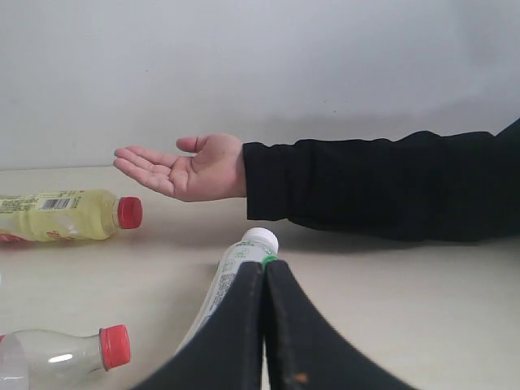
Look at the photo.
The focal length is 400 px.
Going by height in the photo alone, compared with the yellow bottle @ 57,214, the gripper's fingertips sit lower.
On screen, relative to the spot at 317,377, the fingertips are higher.
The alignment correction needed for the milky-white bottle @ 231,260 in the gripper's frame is 2 cm to the left and 12 cm down.
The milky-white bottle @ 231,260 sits 25 cm from the gripper's fingertips.
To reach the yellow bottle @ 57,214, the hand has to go left.
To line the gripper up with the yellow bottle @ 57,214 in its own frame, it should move 24 cm to the left and 13 cm down.
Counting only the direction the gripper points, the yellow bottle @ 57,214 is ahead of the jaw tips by 34 cm.
